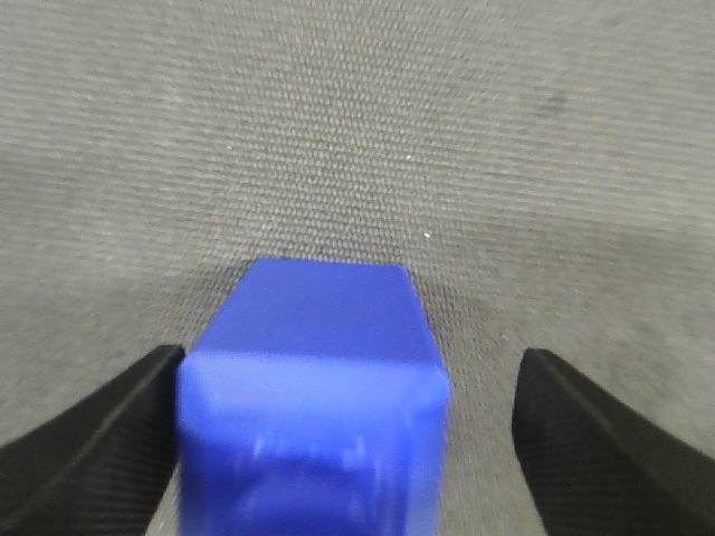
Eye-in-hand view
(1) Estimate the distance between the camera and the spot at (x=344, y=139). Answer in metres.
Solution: 0.162 meters
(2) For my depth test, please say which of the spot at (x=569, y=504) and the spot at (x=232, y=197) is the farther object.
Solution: the spot at (x=232, y=197)
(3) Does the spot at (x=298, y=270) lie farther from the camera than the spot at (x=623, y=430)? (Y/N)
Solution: Y
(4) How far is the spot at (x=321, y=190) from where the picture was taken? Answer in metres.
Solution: 0.164 meters
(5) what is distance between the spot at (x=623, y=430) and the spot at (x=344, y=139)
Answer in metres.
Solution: 0.107 meters
